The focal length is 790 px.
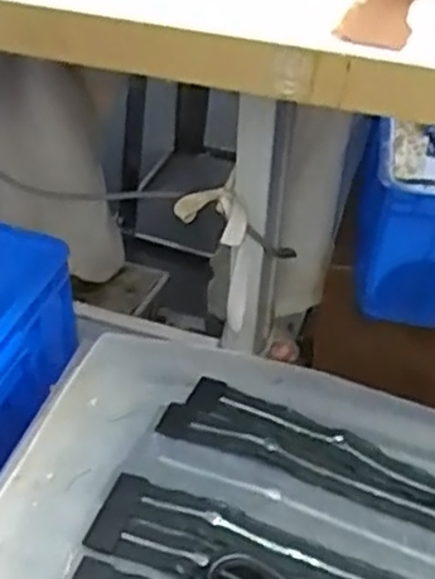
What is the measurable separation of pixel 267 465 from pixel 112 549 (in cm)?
15.0

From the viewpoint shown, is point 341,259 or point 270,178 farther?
point 341,259

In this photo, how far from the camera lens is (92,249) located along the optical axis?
1283mm

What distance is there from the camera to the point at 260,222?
2.900 feet

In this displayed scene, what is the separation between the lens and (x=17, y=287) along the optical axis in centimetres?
99.7

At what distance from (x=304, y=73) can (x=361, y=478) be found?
328 mm

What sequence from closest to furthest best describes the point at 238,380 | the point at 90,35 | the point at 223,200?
the point at 90,35 → the point at 238,380 → the point at 223,200

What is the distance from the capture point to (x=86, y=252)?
4.229 feet

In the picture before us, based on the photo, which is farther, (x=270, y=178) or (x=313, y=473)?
(x=270, y=178)

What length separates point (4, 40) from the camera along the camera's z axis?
2.014 ft

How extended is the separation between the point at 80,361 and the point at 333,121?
0.475m

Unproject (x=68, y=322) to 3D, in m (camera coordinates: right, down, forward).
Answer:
(-0.189, 0.043, 0.990)

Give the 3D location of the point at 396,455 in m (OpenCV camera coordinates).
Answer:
(0.156, 0.145, 0.685)

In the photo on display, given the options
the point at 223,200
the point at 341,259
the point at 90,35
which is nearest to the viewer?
the point at 90,35

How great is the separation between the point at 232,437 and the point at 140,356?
149 mm

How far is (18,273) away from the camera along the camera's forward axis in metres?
0.982

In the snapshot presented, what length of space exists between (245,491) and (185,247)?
1049 millimetres

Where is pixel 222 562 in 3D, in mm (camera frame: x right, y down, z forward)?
(4, 201, 563)

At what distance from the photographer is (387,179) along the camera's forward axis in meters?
0.898

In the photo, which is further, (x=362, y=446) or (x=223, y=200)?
(x=223, y=200)

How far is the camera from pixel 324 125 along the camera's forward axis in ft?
3.358

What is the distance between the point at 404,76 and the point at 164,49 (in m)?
0.162

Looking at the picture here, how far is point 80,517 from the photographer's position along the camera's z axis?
0.611m
